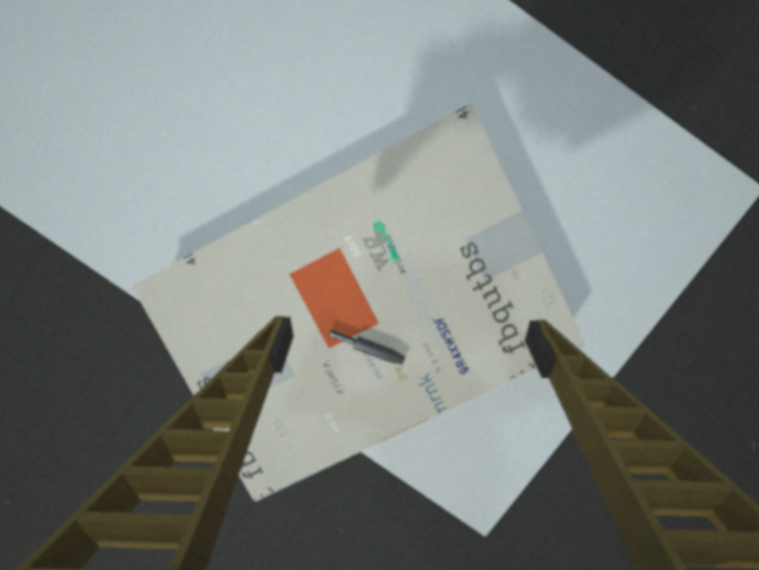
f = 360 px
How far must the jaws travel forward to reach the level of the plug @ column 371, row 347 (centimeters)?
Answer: 3.6
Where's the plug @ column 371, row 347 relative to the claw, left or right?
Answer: left
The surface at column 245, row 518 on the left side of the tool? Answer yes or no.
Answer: Yes
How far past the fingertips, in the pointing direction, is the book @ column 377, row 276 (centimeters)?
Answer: 5.9
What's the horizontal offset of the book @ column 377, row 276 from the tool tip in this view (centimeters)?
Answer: left 1.3
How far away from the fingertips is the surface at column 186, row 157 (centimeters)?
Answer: 16.7
